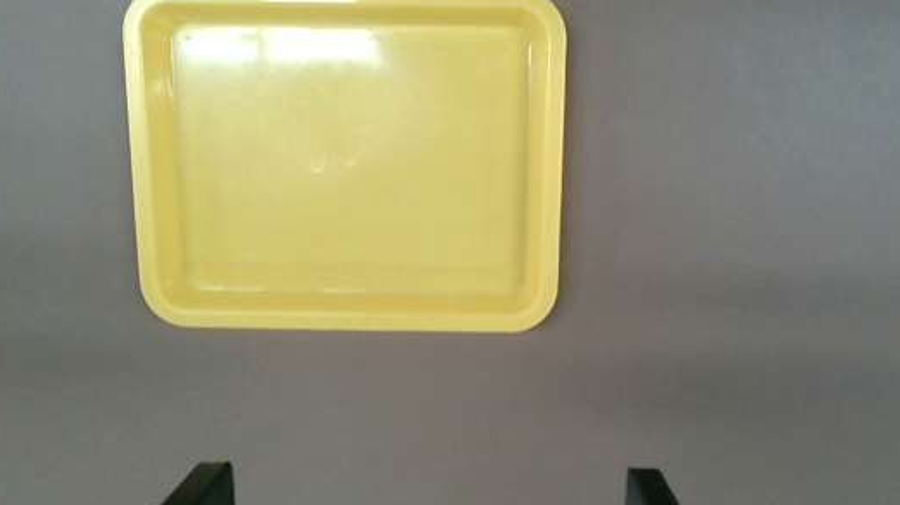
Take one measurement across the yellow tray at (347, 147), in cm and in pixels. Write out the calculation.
Physical size ≈ 33.4 cm
Opposite edges: (132, 155), (561, 159)
Size in pixels = √((561 − 132)² + (159 − 155)²) = 429 px
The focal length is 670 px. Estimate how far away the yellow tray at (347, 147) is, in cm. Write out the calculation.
Depth = focal length × physical size / size in pixels = 670 × 33.4 / 429 = 52.2 cm
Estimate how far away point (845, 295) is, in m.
0.56
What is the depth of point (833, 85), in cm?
53.0
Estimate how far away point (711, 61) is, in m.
0.53
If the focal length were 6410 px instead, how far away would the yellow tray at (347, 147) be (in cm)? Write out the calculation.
Depth = focal length × physical size / size in pixels = 6410 × 33.4 / 429 = 499.1 cm
